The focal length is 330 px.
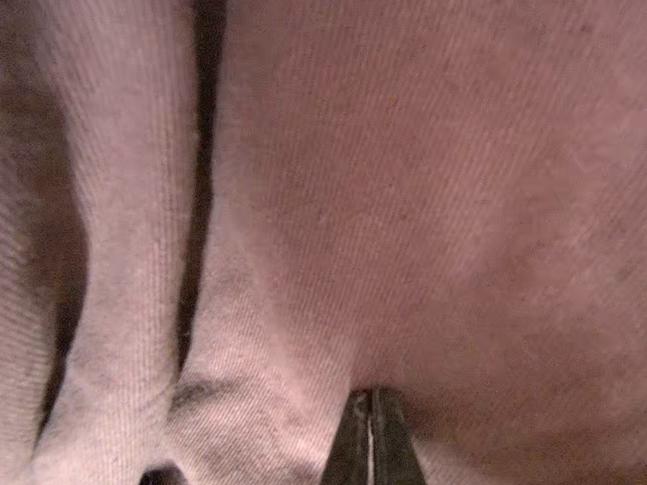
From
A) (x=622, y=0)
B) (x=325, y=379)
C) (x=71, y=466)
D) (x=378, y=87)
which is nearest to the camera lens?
(x=622, y=0)

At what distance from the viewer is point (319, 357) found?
0.095m

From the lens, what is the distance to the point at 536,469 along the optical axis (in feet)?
0.254

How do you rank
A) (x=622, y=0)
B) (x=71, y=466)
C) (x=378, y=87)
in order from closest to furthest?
(x=622, y=0) → (x=378, y=87) → (x=71, y=466)

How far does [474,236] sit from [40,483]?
0.154 meters

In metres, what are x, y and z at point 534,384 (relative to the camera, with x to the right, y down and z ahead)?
(0.049, 0.031, 0.073)

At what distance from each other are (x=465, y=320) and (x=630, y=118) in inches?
1.97

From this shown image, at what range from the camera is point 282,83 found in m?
0.080

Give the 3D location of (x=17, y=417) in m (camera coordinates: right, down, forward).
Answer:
(-0.085, 0.046, 0.106)

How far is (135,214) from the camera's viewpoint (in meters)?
0.089

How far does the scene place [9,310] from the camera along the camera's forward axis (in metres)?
0.090

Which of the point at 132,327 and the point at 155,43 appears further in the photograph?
the point at 132,327

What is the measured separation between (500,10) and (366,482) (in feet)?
0.311

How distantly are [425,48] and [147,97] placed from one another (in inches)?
2.40

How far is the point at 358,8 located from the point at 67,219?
8.5 centimetres

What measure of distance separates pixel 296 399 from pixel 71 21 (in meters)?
0.100

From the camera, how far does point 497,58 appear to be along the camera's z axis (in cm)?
6.0

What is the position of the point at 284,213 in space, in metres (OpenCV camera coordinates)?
(-0.010, -0.007, 0.089)

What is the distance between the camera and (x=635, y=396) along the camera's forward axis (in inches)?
2.43

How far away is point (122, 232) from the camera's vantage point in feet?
0.302

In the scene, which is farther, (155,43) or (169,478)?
(169,478)

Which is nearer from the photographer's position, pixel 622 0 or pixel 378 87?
pixel 622 0

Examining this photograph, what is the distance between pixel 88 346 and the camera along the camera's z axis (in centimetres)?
10.6
